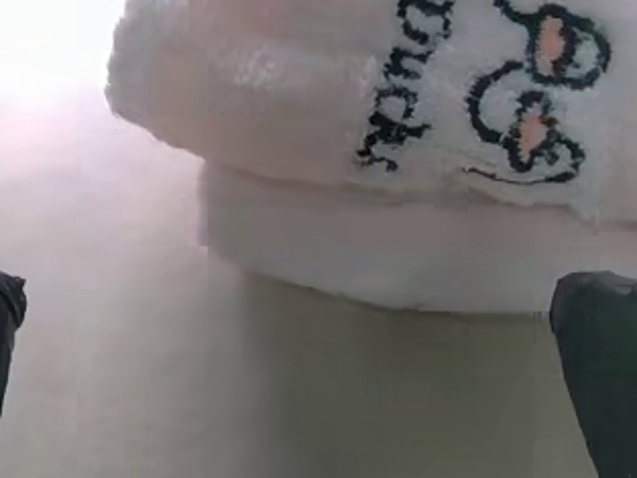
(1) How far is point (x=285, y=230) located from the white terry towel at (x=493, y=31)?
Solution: 5.7 cm
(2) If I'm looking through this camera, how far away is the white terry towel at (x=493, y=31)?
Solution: 12.9 cm
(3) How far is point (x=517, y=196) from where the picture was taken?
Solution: 14.1 cm
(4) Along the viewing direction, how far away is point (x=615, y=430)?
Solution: 9.1 cm
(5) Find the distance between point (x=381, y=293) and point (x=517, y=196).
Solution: 3.5 cm
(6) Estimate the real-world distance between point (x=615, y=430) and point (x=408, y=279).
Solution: 7.1 cm
